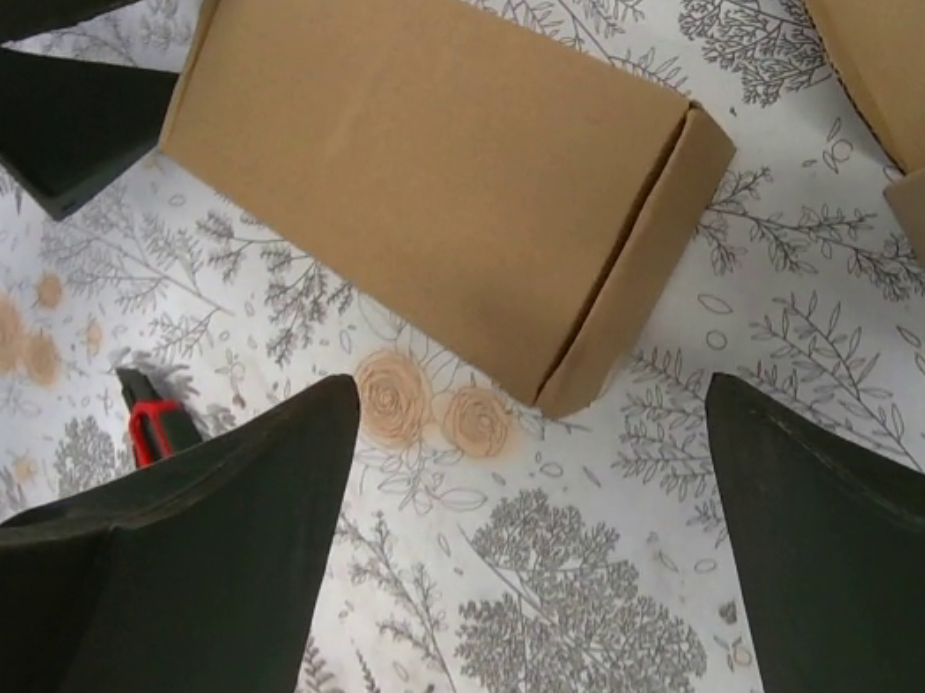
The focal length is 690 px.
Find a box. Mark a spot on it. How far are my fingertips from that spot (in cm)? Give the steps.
Where the fingertips would meet: pixel (531, 391), depth ≈ 14.9 cm
Box: pixel (499, 184), depth ≈ 19.2 cm
Forward = object depth - fingertip depth = 19.2 - 14.9 = 4.3 cm
Right of the fingertips ≈ -0.9 cm
Down from the fingertips ≈ -5.2 cm
Total distance = √(forward² + right² + down²) = √(4.3² + (-0.9)² + (-5.2)²) = 6.8 cm
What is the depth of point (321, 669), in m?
0.295
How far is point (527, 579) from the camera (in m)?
0.250
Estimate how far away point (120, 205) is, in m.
0.345
